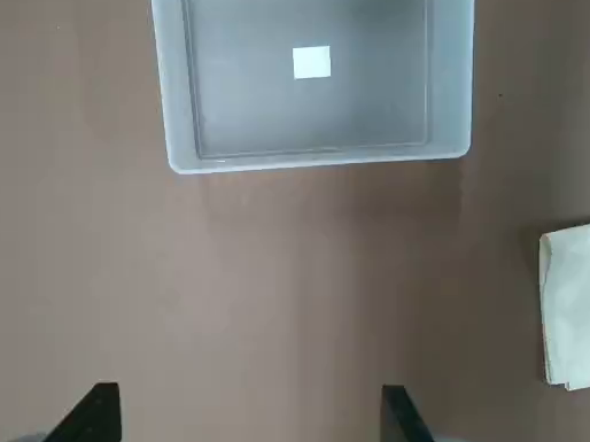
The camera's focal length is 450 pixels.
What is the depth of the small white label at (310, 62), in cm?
56.2
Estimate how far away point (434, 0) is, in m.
0.53
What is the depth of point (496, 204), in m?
0.58
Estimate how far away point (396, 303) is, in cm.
60.5
